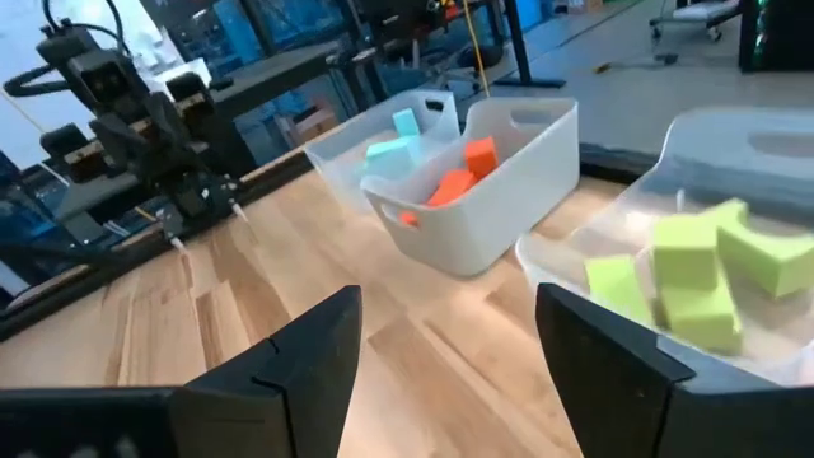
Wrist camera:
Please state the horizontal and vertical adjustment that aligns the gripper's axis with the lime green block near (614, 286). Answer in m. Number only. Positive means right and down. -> [+0.115, +0.068]
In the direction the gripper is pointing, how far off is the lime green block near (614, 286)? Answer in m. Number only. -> 0.133
